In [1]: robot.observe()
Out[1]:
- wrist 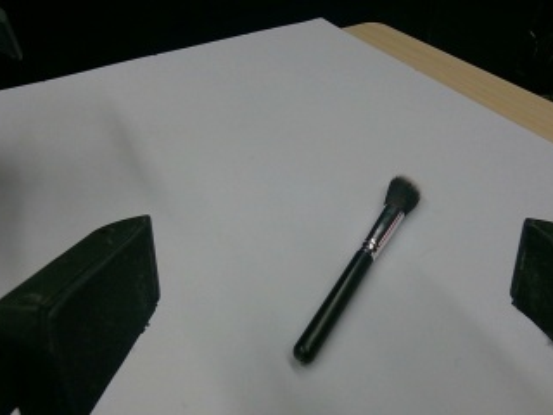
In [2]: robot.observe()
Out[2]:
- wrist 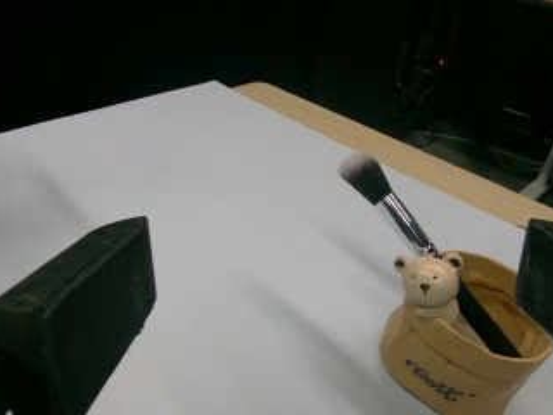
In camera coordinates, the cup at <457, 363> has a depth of 18.8 centimeters.
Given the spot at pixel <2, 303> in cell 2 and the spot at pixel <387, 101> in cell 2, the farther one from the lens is the spot at pixel <387, 101> in cell 2.
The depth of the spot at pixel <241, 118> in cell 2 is 56.3 centimeters.
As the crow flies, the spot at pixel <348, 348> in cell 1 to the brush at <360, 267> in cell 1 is 4.8 centimeters.
